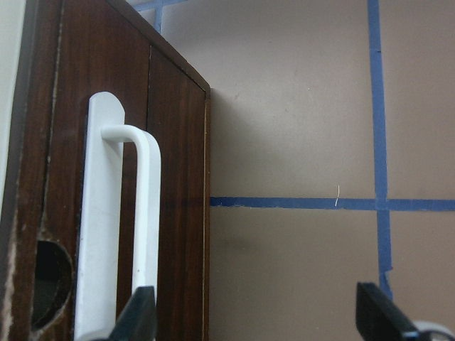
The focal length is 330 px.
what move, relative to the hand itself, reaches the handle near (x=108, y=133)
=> 0.079 meters to the left, 0.077 meters up and 0.031 meters forward
